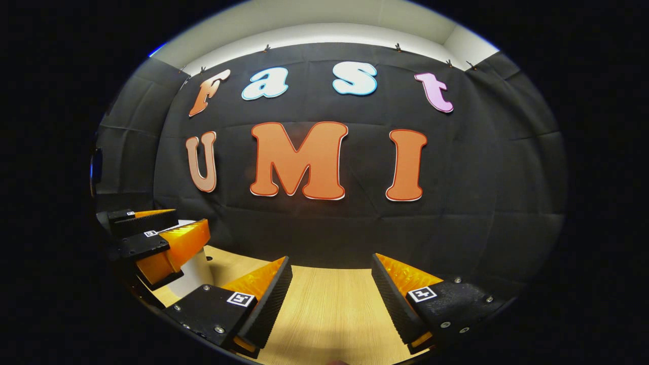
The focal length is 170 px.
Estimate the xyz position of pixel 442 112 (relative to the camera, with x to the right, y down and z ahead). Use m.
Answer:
(0.515, -0.368, 0.492)

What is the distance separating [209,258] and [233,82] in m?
1.013

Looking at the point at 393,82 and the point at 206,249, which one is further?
the point at 206,249

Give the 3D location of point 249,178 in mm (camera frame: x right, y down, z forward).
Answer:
(-282, -38, 576)

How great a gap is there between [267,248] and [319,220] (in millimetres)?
284

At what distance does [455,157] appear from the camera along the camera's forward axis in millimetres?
501

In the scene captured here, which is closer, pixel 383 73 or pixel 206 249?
pixel 383 73

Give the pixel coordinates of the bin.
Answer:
(194, 276)

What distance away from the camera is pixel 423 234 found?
0.546 metres

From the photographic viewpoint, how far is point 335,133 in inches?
21.07

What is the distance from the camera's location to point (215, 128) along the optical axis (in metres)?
0.589

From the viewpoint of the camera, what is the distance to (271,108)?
1.854 feet

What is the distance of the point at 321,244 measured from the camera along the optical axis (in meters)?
0.593

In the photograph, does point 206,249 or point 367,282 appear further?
point 206,249

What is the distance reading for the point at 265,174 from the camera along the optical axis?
0.563 metres

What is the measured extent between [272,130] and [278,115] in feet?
0.246

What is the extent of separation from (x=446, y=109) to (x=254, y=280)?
2.800 feet

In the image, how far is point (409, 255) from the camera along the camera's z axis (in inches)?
22.30
